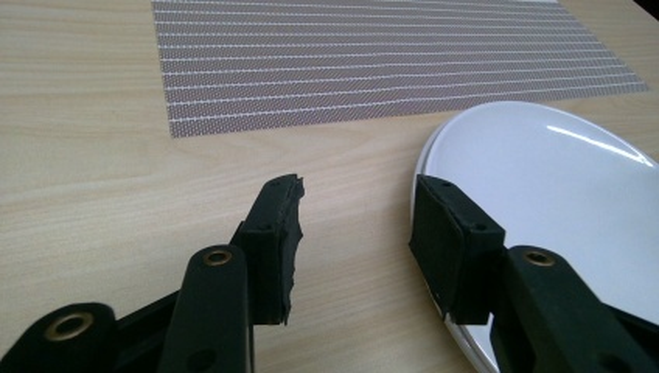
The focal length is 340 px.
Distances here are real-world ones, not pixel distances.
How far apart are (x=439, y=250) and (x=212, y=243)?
11.2 cm

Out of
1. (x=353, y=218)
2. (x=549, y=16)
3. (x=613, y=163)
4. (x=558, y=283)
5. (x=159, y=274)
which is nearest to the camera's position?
(x=558, y=283)

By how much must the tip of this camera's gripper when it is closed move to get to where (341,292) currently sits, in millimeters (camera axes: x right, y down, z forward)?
(-4, 43, 47)

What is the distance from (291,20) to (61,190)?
19.3 centimetres

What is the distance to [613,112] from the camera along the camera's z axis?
0.996ft

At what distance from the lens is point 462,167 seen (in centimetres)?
19.8

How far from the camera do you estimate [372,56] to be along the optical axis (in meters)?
0.262

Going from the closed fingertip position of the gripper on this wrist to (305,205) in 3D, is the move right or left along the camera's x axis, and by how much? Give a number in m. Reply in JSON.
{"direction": "left", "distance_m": 0.022}

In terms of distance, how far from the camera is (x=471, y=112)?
0.672 ft

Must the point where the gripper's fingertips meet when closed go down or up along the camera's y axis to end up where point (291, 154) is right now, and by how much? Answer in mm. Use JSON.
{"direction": "up", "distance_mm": 26}

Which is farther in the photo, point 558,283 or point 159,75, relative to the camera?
point 159,75

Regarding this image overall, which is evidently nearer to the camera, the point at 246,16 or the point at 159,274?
the point at 159,274

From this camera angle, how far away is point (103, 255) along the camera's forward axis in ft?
0.474

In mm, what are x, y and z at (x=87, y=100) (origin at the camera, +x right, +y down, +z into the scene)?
(-132, -47, 183)

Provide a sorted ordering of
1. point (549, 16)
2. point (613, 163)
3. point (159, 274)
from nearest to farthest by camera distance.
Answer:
point (159, 274) → point (613, 163) → point (549, 16)

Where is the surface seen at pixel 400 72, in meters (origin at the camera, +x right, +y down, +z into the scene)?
(0.054, -0.088, 0.260)

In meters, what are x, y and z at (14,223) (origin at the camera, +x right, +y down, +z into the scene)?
(-0.135, 0.015, 0.143)

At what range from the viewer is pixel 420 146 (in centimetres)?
22.3

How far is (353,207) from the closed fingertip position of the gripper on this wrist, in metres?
0.073

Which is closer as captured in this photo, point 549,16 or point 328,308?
point 328,308

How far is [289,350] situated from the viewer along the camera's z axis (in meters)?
0.142

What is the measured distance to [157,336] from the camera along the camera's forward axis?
6.0 cm

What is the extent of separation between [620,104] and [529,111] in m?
0.168

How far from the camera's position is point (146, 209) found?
160 mm

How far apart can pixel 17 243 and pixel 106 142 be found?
59mm

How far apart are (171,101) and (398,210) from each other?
145 millimetres

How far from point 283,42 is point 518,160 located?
0.181 metres
